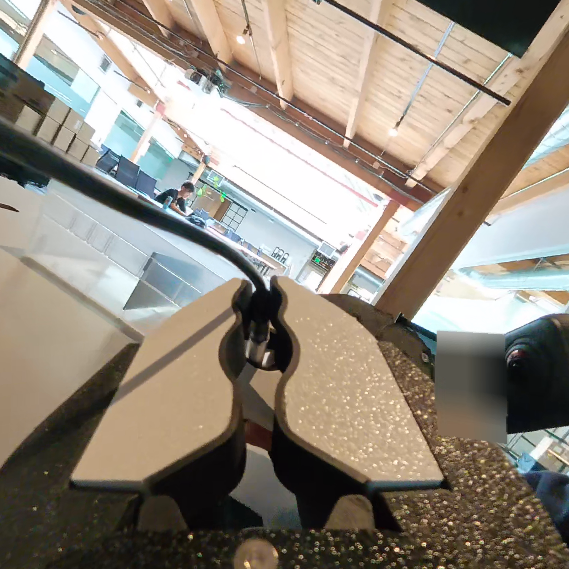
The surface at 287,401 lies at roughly 7.5 cm from the camera.
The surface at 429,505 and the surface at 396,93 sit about 551.0 cm from each other.
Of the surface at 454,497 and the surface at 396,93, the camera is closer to the surface at 454,497.
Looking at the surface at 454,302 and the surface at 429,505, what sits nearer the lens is the surface at 429,505.
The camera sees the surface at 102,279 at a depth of 38.6 cm.
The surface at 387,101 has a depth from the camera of 513.9 cm.
